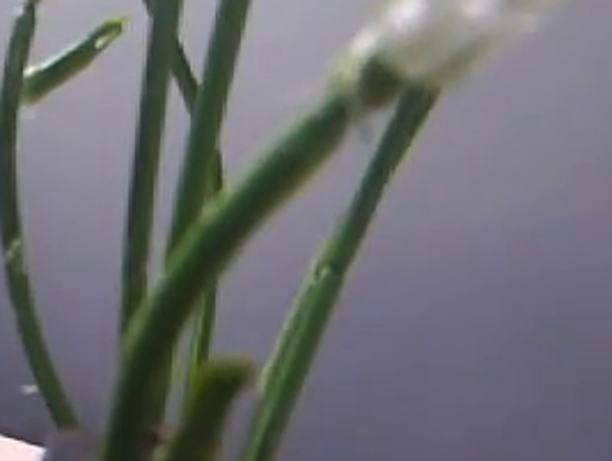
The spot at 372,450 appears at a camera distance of 0.905 metres.
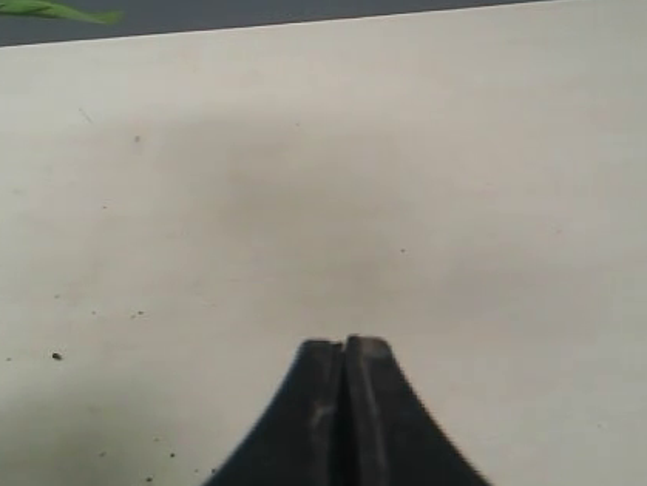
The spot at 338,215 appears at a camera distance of 0.431 metres.
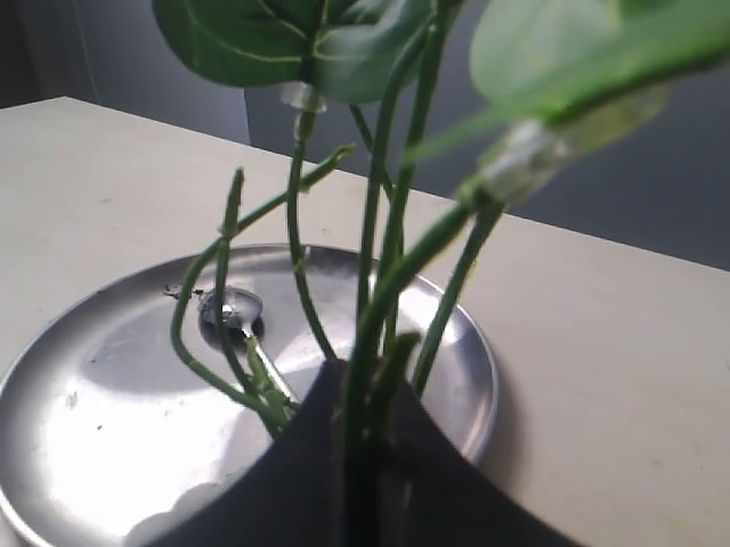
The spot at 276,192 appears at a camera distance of 0.543 metres.
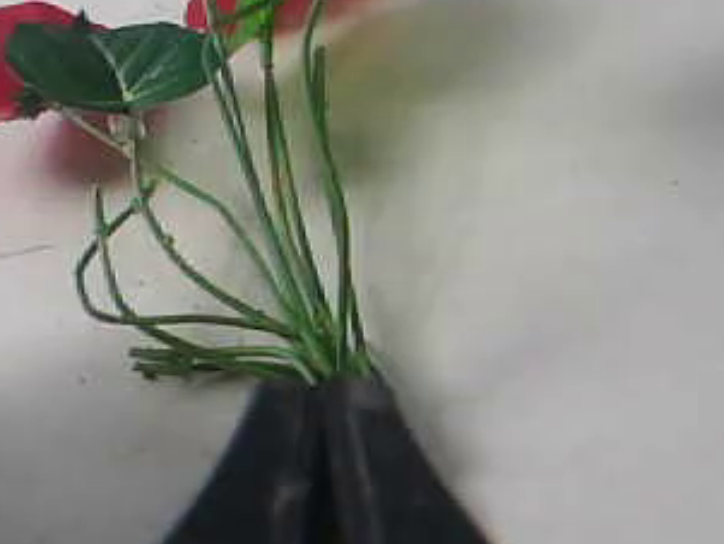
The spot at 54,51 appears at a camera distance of 0.389 metres.
